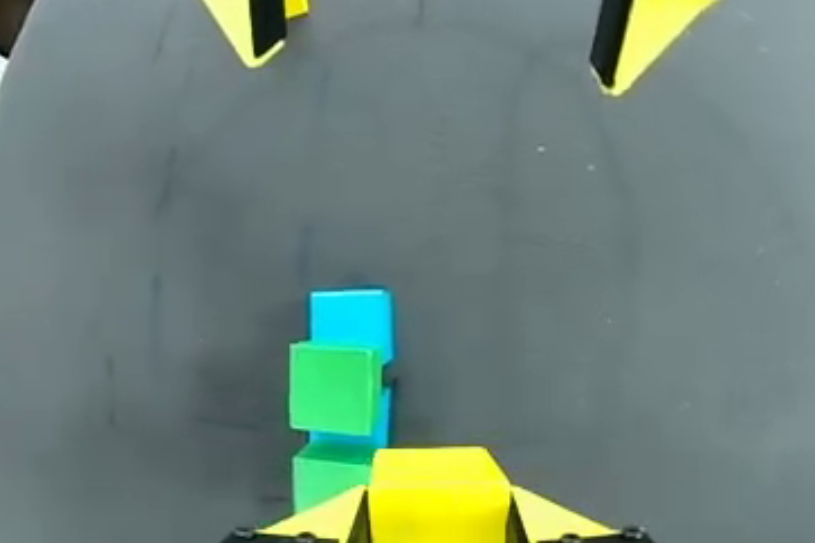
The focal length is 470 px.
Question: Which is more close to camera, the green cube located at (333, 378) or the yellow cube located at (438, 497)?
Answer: the yellow cube

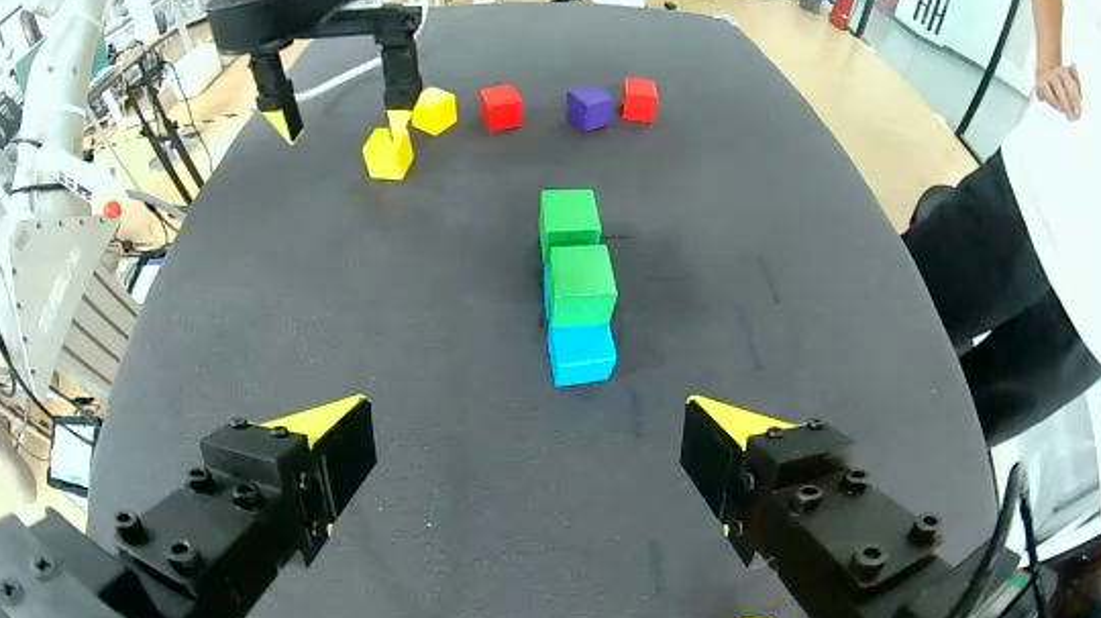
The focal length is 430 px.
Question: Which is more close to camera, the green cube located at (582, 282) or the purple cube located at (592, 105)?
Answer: the green cube

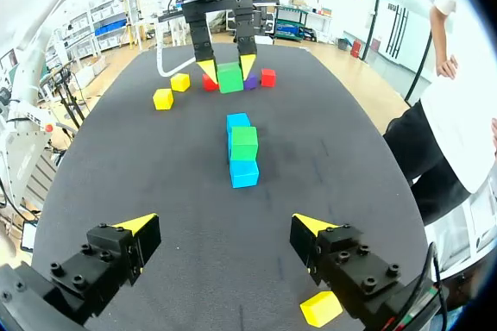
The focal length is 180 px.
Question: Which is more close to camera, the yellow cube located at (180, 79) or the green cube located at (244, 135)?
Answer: the green cube

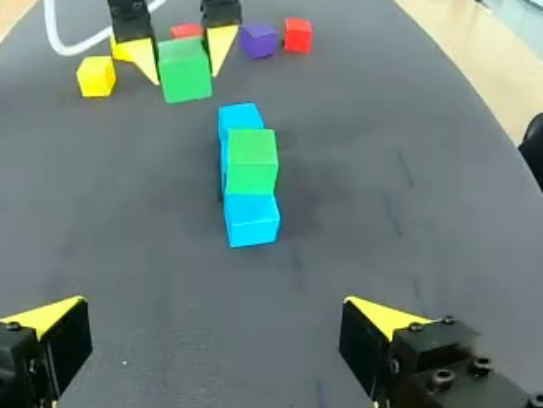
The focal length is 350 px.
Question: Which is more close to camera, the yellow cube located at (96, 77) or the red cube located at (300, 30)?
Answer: the yellow cube

